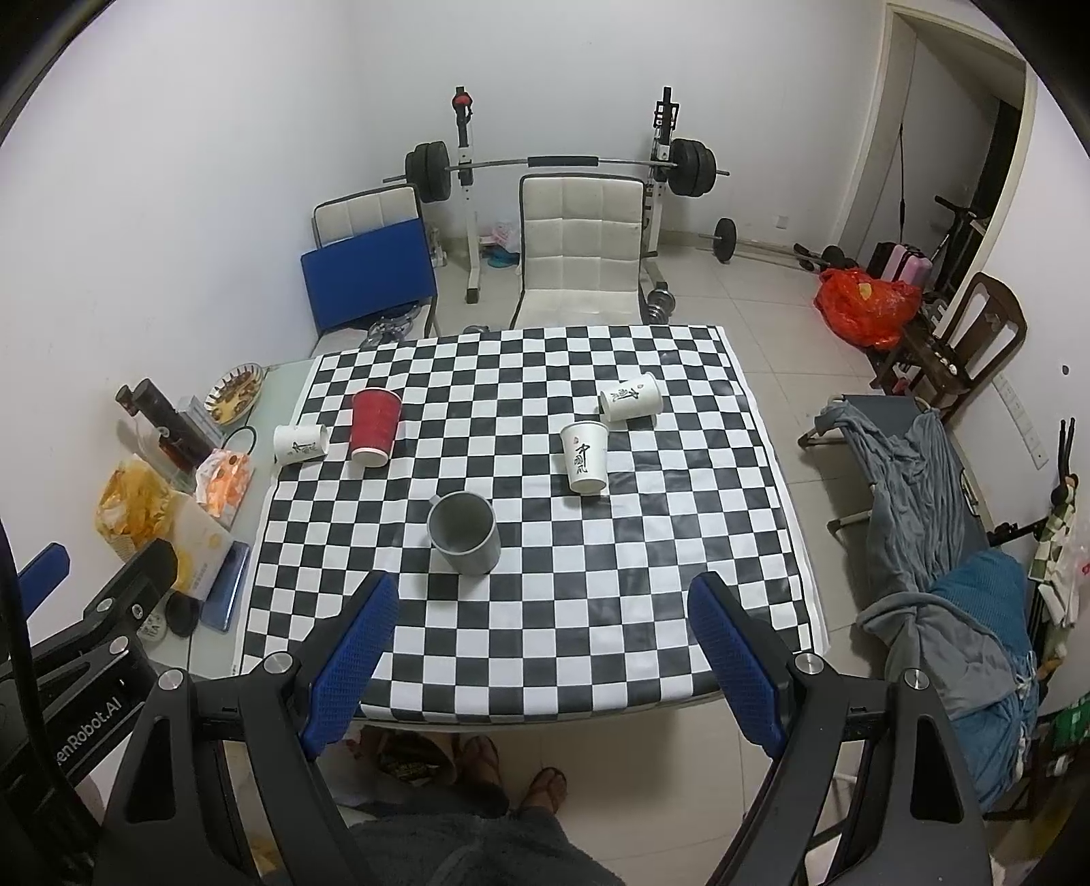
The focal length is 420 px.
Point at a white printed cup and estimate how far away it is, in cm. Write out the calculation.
Location: (584, 441)
Edge pixels: (584, 421), (584, 495)
Span in pixels = 495 - 421 = 74 px
Actual span: about 10.8 cm
Depth = focal length * actual span / span in pixels = 420 * 10.8 / 74 = 61.3 cm
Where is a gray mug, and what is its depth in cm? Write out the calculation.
Location: (463, 530)
Edge pixels: (431, 542), (497, 526)
Span in pixels = sqrt((497 - 431)^2 + (542 - 526)^2) = 68 px
Actual span: about 8.9 cm
Depth = focal length * actual span / span in pixels = 420 * 8.9 / 68 = 55.0 cm
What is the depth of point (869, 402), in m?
1.317
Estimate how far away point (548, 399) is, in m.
0.737
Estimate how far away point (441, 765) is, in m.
0.900
